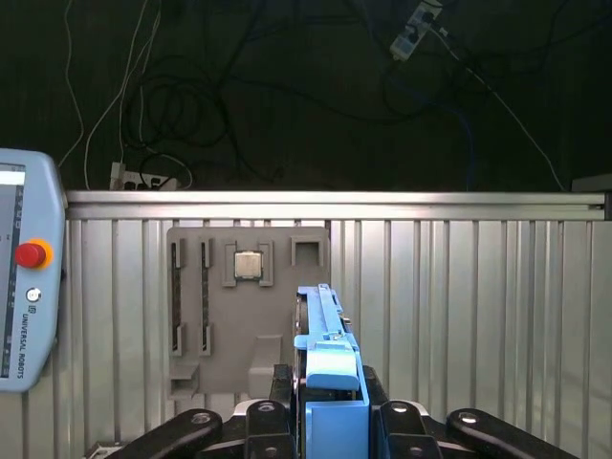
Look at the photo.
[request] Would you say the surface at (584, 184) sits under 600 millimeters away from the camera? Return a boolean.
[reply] False
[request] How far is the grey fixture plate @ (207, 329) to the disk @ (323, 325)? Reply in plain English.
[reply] Around 342 millimeters, point to point.
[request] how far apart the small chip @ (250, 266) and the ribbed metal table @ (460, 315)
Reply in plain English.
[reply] Roughly 290 millimeters in a straight line.
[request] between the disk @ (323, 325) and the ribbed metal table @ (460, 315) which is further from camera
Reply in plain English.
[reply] That's the ribbed metal table.
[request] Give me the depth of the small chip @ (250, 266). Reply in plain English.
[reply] Estimated at 477 millimeters.
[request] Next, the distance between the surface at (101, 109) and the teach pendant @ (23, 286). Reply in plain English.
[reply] Looks like 1061 millimeters.
